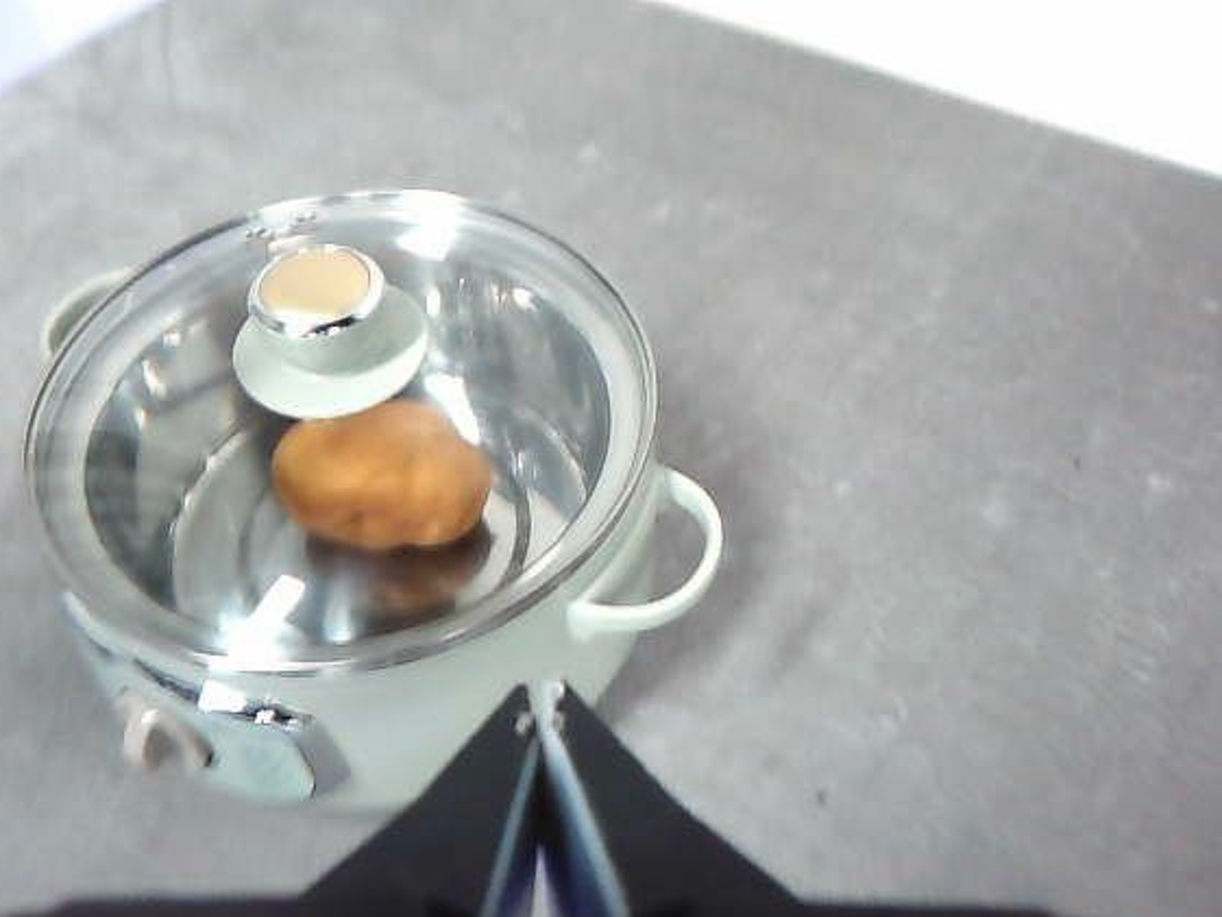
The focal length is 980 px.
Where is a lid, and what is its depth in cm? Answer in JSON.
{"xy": [173, 539], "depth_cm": 44.6}
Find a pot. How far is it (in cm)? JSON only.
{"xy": [279, 663], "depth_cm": 31.5}
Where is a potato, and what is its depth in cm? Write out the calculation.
Pixel: (382, 478)
Endpoints: (275, 485), (488, 467)
Span in pixels = √((488 - 275)² + (485 - 467)²) = 214 px
Physical span ≈ 9.0 cm
Depth = focal length · physical span / span in pixels = 980 · 9.0 / 214 = 41.2 cm
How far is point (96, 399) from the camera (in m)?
0.40
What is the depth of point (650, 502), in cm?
36.6
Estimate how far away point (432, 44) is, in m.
0.79
